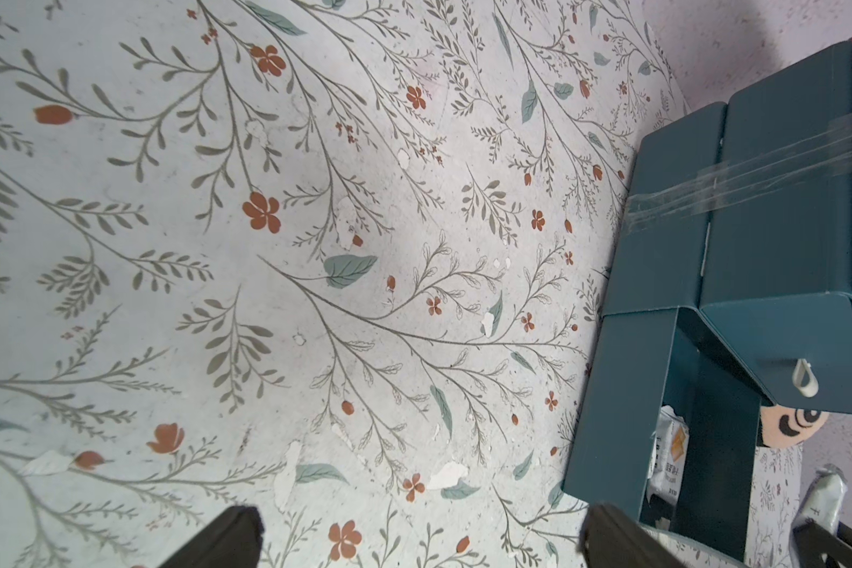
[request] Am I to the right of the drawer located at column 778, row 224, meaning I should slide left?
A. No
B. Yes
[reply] A. No
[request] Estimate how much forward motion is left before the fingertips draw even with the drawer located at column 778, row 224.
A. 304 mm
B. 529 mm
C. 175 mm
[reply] C. 175 mm
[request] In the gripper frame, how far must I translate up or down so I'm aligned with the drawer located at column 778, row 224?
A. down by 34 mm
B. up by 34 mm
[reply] B. up by 34 mm
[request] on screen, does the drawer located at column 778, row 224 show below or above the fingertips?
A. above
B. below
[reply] A. above
